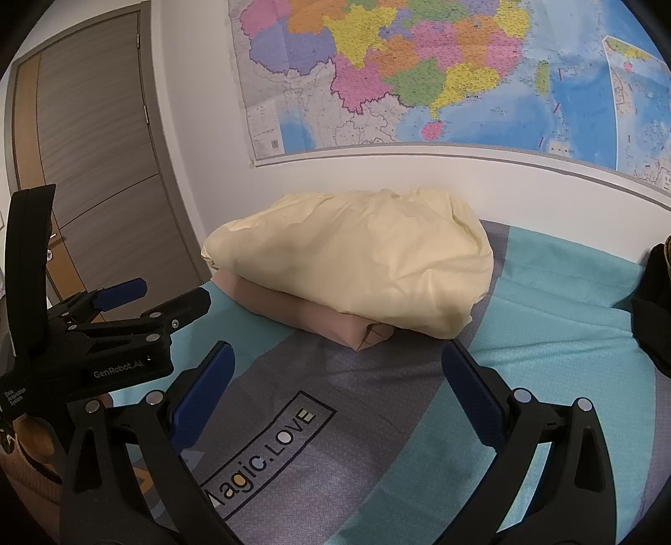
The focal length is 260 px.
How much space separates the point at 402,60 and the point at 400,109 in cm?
8.1

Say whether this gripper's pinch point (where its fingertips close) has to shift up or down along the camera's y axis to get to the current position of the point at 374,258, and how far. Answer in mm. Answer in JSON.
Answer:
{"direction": "up", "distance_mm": 50}

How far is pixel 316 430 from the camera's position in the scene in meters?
0.169

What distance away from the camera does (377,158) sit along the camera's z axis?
0.397 m

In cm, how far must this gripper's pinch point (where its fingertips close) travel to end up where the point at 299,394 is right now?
10.3

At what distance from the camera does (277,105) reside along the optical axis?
0.472 meters

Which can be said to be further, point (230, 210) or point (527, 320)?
point (230, 210)

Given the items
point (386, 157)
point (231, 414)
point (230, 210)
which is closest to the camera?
point (231, 414)

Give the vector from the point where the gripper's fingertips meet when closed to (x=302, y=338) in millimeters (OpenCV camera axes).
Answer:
(-37, 31, 132)

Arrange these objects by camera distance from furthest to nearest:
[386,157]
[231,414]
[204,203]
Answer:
[204,203] → [386,157] → [231,414]

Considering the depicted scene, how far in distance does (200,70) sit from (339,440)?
100.3cm

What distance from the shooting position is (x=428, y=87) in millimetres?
275

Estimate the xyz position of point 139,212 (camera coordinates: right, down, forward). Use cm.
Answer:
(-90.6, -27.7, 91.1)

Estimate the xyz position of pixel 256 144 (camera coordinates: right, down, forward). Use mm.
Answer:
(-210, -332, 591)

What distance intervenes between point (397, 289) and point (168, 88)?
1334 mm

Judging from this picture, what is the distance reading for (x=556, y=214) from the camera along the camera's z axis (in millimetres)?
243

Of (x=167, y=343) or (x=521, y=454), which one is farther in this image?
(x=167, y=343)

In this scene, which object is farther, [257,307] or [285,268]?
[257,307]

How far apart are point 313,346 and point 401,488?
0.159 metres

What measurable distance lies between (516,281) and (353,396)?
24.7cm

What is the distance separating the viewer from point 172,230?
1.093m

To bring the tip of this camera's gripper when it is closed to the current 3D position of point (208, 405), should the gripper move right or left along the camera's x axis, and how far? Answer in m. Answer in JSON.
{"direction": "left", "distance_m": 0.047}

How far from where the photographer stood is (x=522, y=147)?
0.777ft

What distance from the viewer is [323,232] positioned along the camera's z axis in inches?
11.05

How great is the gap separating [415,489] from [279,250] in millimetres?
272

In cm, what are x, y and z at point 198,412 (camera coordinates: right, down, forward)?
(-4.6, 4.7, 6.9)

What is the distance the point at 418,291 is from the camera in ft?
0.677
